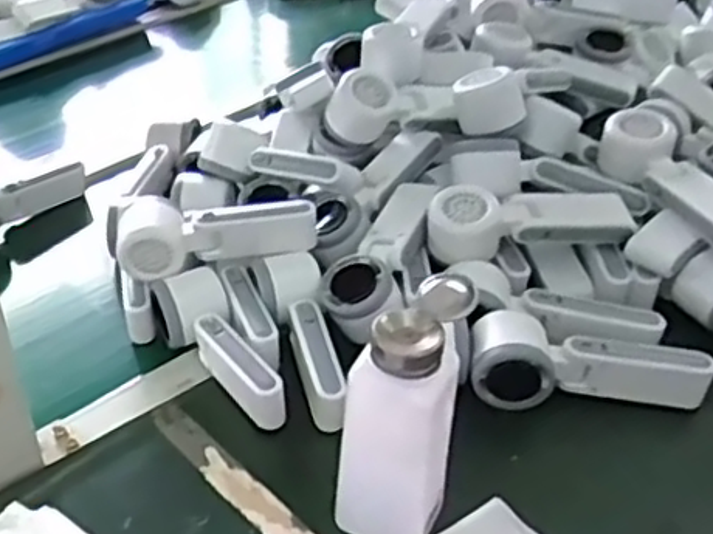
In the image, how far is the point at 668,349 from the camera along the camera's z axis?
70.0 centimetres

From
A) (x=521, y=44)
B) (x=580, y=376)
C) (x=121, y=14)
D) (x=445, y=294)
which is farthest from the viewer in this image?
(x=121, y=14)

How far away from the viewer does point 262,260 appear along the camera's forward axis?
2.420 ft

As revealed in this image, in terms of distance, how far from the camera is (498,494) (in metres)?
0.623

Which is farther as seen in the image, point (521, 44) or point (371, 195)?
point (521, 44)

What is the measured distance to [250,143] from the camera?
85.3 centimetres

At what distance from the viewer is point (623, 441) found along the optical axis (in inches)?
27.86

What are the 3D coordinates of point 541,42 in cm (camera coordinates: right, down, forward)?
(20.3, -25.2, 103.5)

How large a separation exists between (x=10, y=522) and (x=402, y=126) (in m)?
0.515

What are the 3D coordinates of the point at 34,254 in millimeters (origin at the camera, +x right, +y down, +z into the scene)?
(-341, -13, 910)

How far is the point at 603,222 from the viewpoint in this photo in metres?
0.797

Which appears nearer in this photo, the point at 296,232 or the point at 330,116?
the point at 296,232

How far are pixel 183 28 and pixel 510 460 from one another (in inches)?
38.11

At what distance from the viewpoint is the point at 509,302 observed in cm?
73.7

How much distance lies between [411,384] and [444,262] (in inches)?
10.68

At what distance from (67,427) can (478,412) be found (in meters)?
0.303

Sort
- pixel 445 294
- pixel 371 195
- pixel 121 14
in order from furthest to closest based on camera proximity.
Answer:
pixel 121 14, pixel 371 195, pixel 445 294

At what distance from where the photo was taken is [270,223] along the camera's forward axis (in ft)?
2.421

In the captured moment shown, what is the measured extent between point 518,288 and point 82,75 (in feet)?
2.832

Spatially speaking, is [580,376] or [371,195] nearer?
[580,376]

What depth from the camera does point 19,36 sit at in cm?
117.5

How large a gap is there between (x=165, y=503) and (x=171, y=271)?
202 millimetres

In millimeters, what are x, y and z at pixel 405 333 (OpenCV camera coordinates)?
(26, 37, 516)
